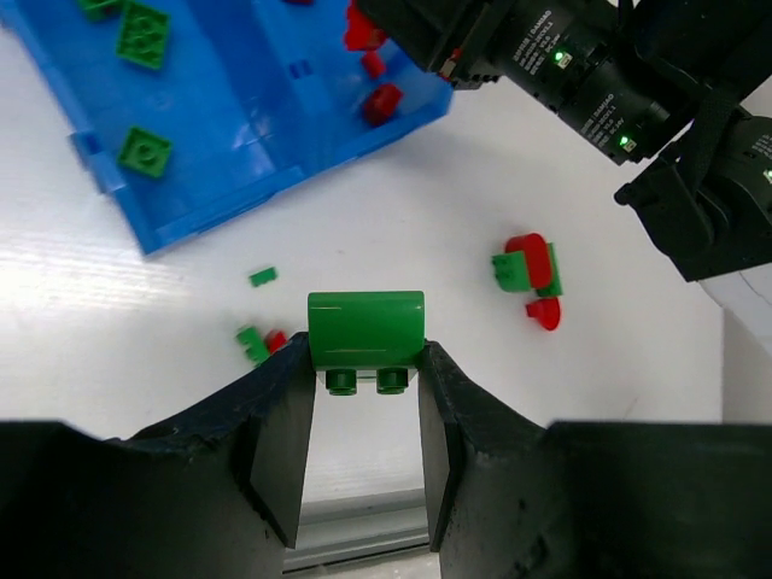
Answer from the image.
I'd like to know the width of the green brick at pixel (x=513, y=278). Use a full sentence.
Width-wise, the green brick at pixel (x=513, y=278) comes in at 3.5 cm.
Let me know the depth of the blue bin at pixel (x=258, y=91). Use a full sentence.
From the viewpoint of this photo, the blue bin at pixel (x=258, y=91) is 38.1 cm away.
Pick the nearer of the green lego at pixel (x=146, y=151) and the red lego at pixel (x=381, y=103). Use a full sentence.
The nearer to the camera, of the green lego at pixel (x=146, y=151) and the red lego at pixel (x=381, y=103), is the green lego.
